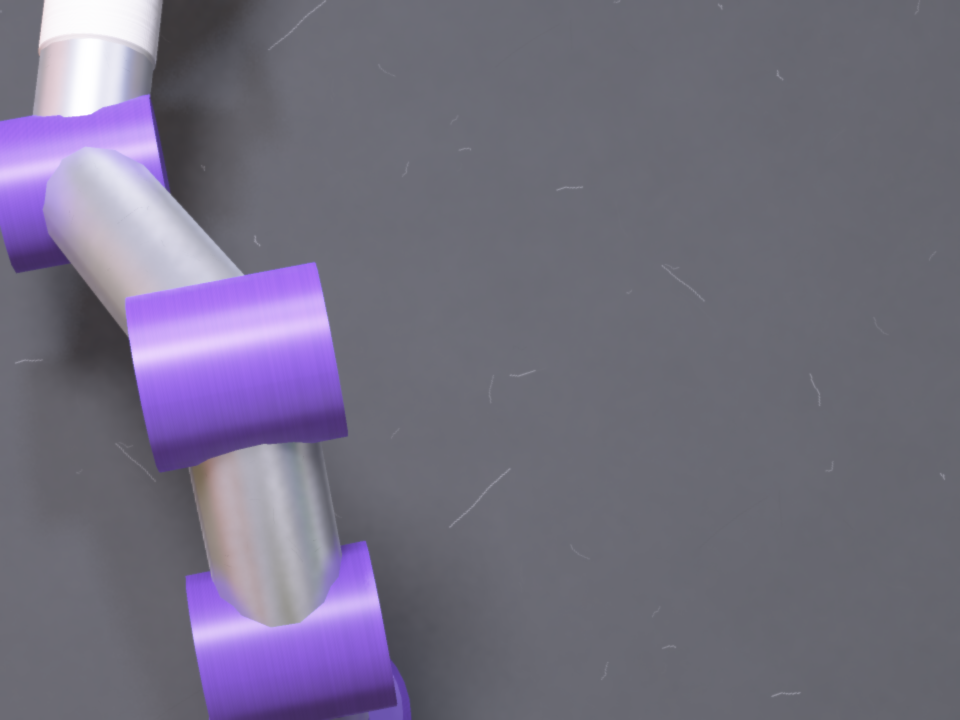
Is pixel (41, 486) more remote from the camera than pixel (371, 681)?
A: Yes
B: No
A
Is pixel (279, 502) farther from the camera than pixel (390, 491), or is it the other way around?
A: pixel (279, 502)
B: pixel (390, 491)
B
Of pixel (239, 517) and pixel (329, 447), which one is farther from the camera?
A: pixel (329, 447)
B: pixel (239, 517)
A
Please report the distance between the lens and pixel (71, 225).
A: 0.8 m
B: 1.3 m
B
